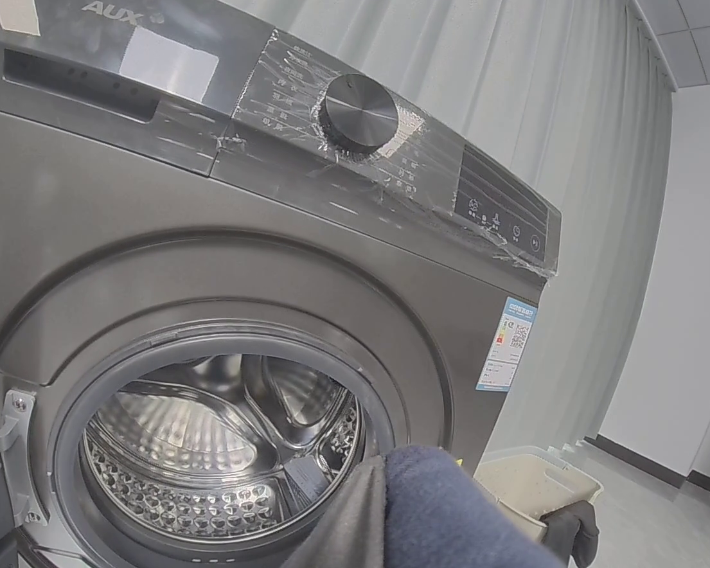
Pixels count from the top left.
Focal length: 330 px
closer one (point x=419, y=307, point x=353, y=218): point x=353, y=218
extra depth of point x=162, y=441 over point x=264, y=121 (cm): 29
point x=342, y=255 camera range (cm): 26
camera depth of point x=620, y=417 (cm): 179
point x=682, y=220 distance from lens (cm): 169
